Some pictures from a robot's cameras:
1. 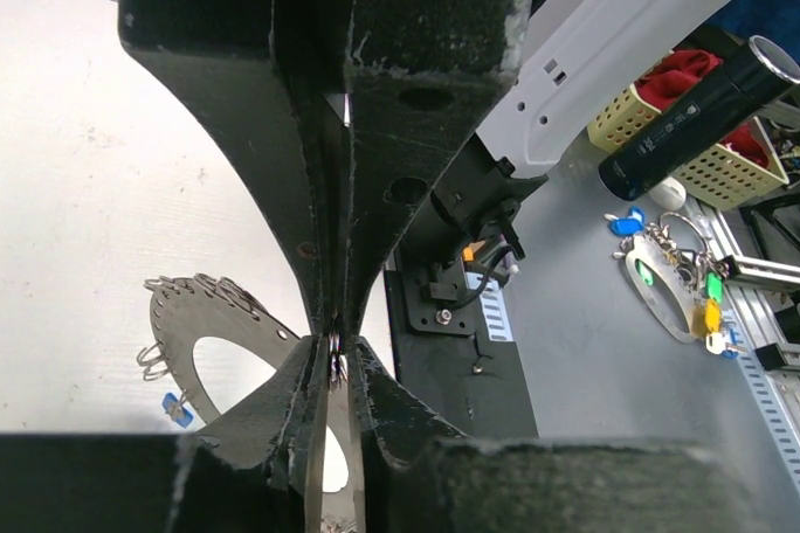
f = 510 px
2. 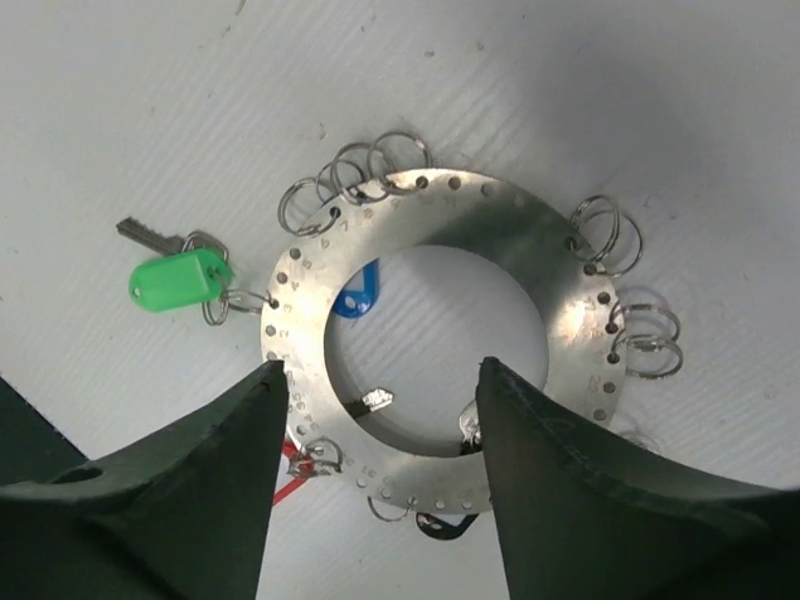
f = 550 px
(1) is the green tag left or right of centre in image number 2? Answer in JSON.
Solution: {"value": "left"}
